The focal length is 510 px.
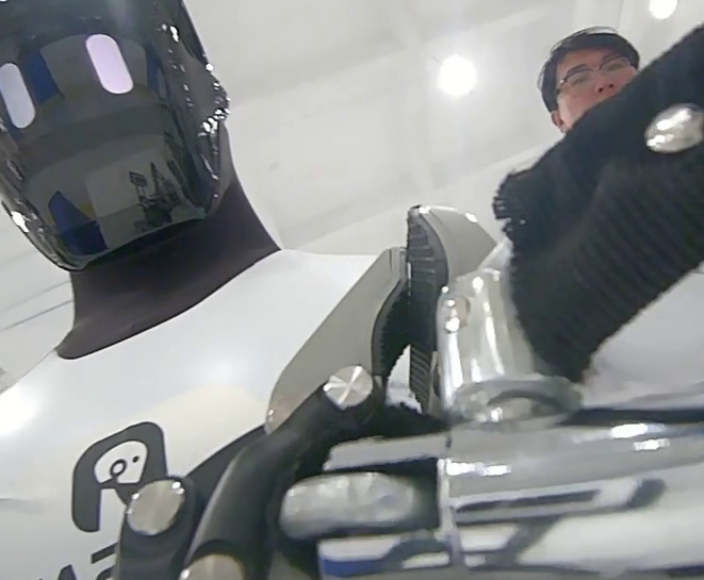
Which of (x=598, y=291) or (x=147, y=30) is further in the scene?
(x=147, y=30)

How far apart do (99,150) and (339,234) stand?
4.000 m

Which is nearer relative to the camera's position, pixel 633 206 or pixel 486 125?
pixel 633 206

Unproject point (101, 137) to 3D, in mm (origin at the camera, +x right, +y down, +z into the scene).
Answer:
(-140, -85, 294)

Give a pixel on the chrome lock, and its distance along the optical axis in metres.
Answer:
(615, 493), 0.053 metres

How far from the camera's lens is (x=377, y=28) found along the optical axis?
334.8 centimetres

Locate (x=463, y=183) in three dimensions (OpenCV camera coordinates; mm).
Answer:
(868, -886, 4088)

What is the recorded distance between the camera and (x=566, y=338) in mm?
65

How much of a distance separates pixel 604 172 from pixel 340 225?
420.1 centimetres

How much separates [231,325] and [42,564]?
0.101 metres

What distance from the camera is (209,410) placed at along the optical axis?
19.1 centimetres

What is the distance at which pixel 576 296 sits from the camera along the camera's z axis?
63 mm

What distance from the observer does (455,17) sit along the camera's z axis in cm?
332.8

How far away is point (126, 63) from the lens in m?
0.297

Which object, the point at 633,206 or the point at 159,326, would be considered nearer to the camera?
the point at 633,206

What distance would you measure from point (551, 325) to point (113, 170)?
0.292 m

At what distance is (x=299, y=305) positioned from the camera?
0.244 m

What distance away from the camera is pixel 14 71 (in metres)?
0.286
